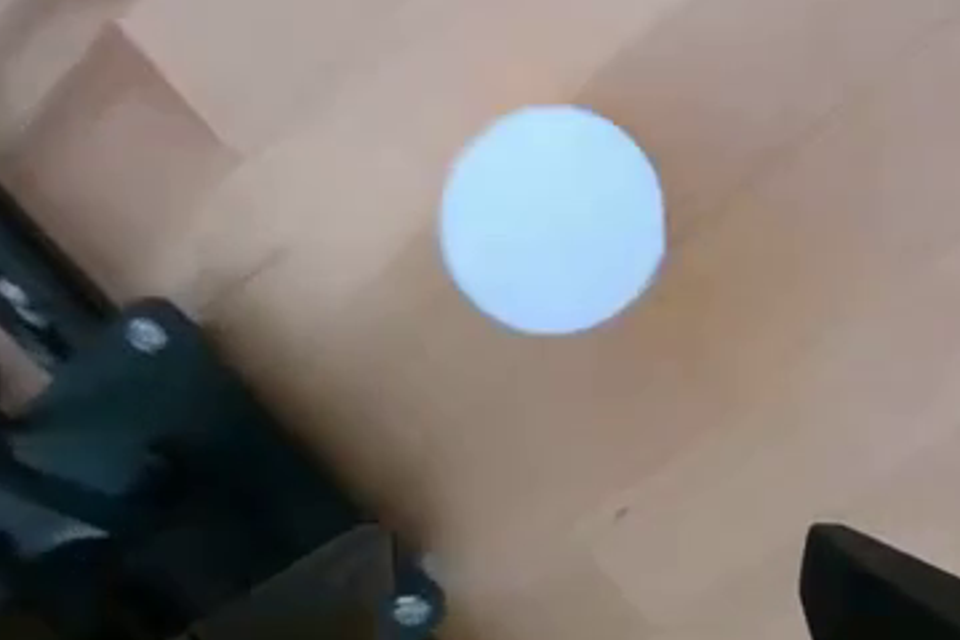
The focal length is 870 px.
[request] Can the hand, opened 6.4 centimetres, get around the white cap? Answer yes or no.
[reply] Yes.
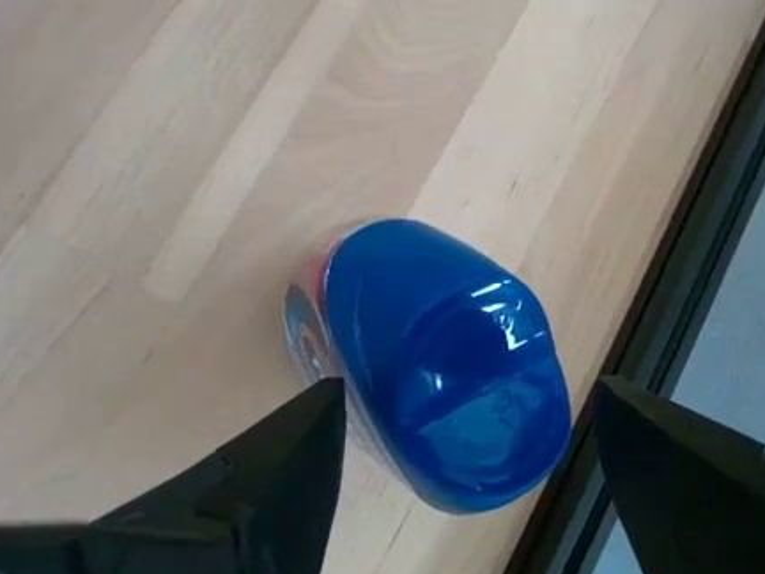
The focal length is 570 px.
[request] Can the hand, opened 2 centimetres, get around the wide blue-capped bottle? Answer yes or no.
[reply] No.
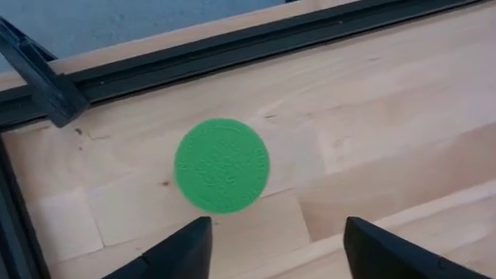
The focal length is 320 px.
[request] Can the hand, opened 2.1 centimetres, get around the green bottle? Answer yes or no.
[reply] No.
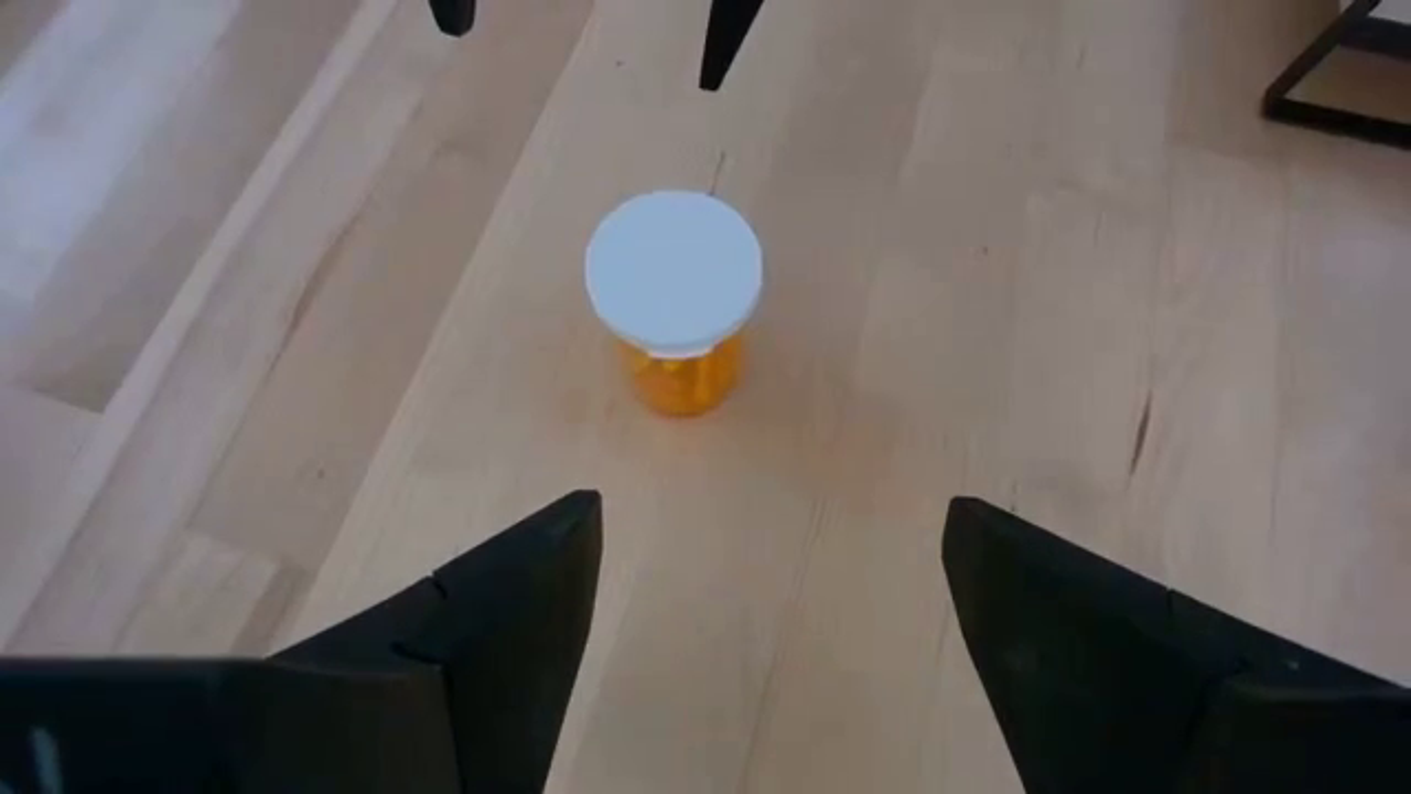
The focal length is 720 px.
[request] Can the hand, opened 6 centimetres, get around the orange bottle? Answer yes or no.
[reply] Yes.
